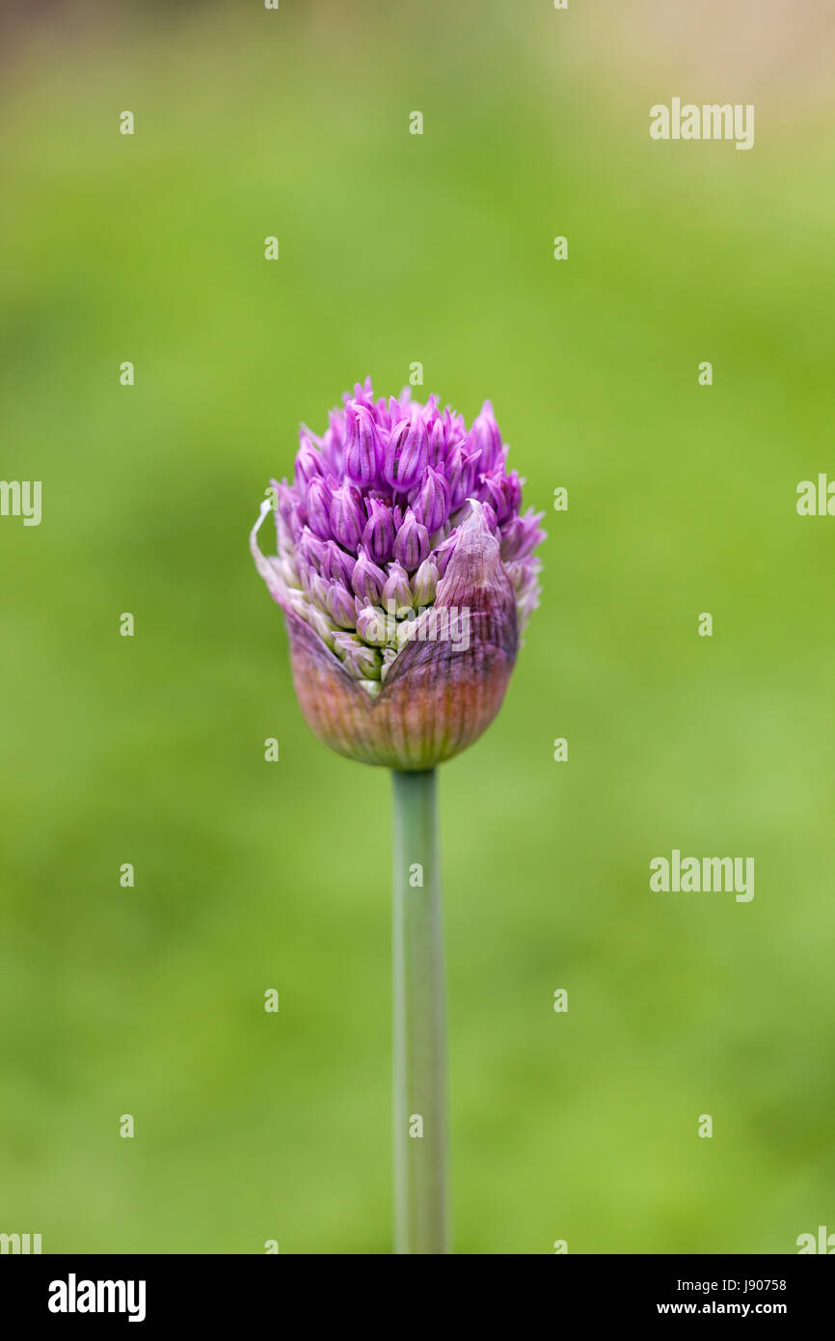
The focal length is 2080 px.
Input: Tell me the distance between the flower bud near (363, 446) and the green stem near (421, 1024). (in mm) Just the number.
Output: 85
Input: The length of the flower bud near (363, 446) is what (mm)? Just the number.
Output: 11
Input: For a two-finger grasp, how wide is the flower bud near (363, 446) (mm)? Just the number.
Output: 5
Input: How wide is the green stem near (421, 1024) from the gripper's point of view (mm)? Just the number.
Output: 7
